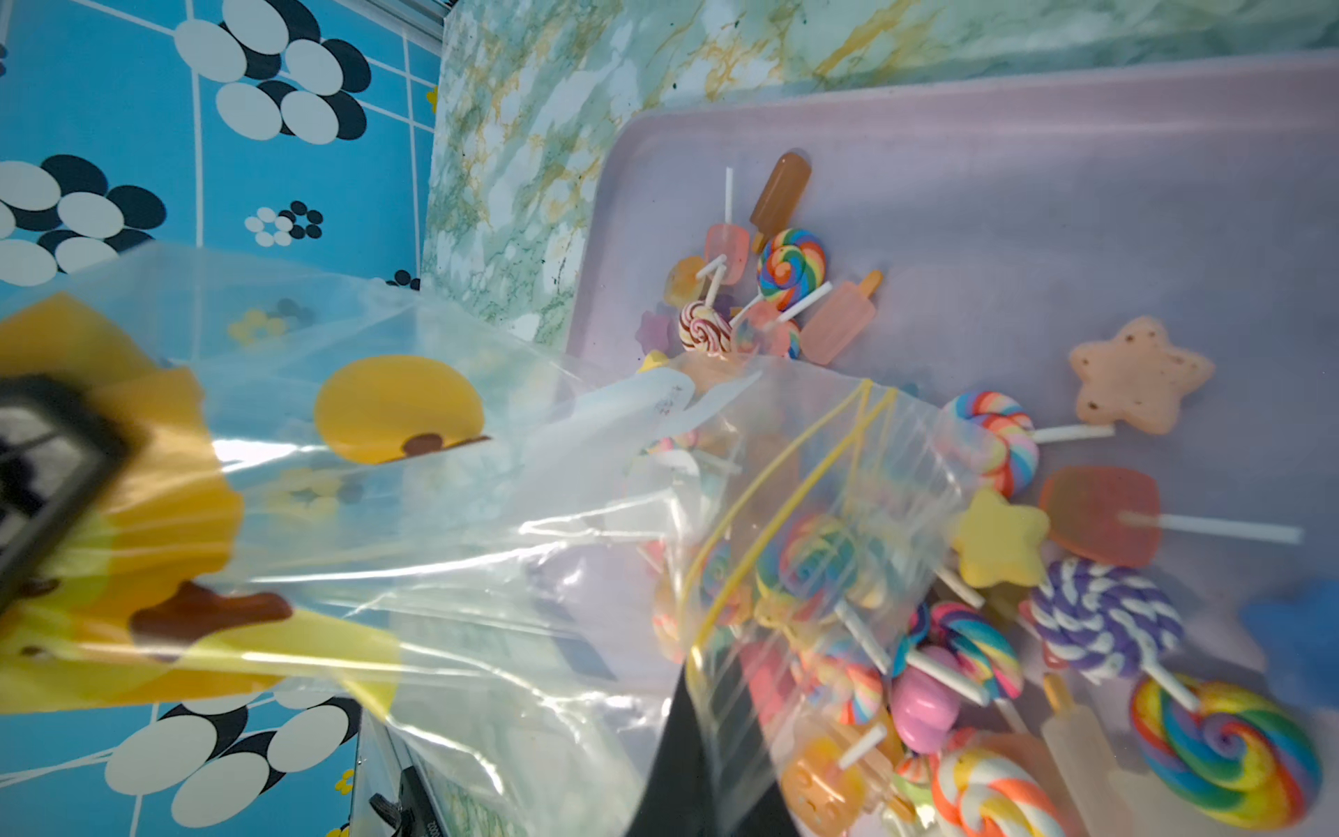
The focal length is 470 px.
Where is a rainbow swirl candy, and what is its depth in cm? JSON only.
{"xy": [792, 271], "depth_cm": 17.3}
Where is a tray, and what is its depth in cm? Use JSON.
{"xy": [1062, 204], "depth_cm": 12.4}
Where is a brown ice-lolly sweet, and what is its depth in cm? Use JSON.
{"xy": [788, 181], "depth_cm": 18.0}
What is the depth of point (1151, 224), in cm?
11.2
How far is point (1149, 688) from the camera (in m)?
0.105
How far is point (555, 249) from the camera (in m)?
0.314
